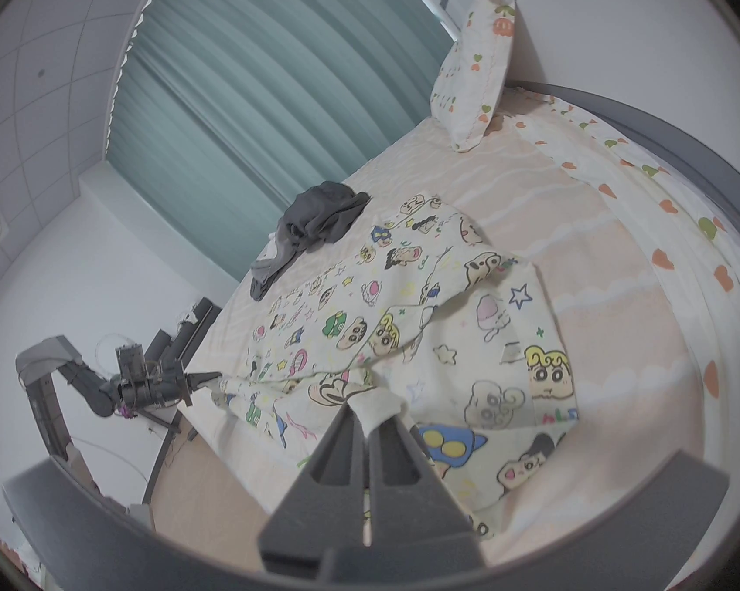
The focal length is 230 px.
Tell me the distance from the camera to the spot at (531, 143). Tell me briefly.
12.0in, roughly.
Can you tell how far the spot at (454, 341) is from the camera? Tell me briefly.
It's about 8.2in away.
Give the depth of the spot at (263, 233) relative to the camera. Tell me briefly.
Somewhere near 80.0in.
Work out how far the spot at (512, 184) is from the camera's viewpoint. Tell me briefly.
The spot at (512, 184) sits about 10.7in away.
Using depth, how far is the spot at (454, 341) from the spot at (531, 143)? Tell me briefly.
Around 15.5in.
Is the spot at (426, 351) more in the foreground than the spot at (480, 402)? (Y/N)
N
